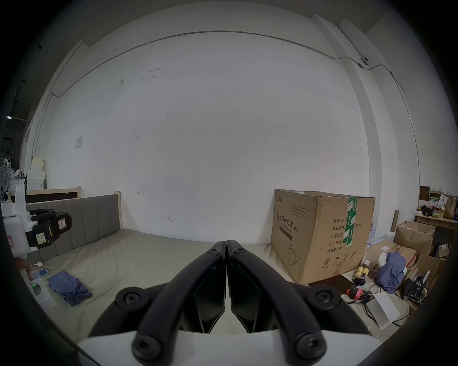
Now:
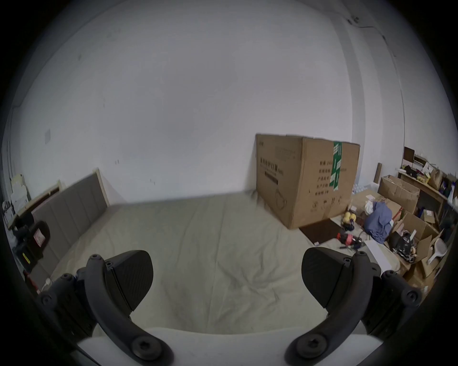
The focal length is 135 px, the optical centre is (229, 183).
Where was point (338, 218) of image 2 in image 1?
[350, 273]
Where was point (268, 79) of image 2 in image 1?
[290, 135]
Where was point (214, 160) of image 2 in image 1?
[233, 210]
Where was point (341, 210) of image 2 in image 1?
[354, 265]
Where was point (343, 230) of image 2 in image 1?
[353, 285]
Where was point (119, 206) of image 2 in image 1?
[131, 232]
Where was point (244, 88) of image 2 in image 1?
[267, 143]
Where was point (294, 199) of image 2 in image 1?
[306, 256]
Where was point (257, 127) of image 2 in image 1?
[276, 182]
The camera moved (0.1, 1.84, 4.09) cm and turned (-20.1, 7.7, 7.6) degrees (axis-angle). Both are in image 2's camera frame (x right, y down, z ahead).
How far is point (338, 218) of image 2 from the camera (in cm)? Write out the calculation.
In image 1: (350, 273)
Lens distortion: too large to triangulate
Depth by eye ~ 70.6 cm
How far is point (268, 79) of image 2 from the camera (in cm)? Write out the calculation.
In image 1: (290, 135)
Lens distortion: too large to triangulate
Depth by eye ~ 91.1 cm
